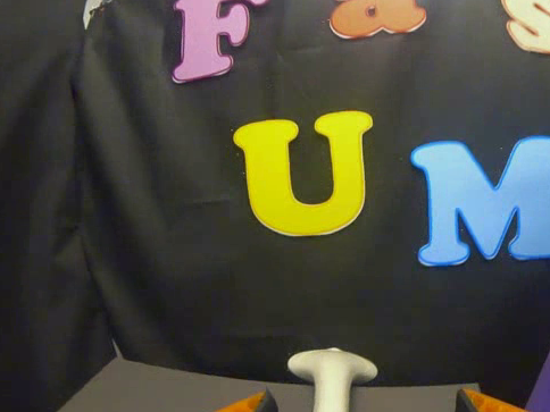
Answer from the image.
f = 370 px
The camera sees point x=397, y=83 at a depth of 30.5 in.
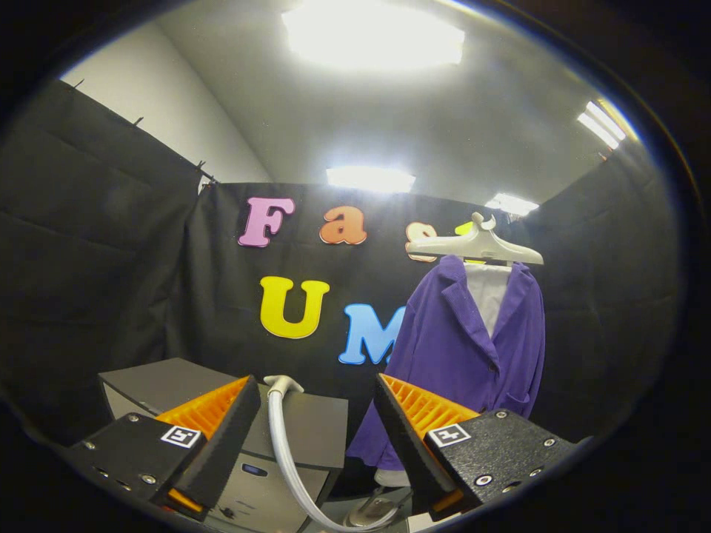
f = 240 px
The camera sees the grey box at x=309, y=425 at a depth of 14.4 in.
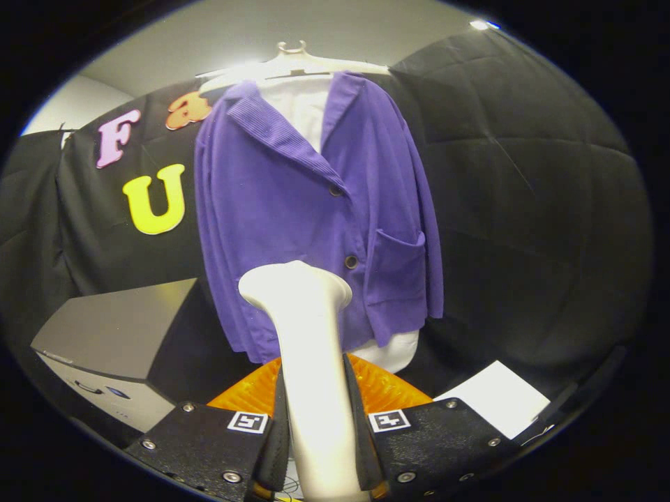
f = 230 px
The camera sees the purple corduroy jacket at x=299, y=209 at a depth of 12.8 in.
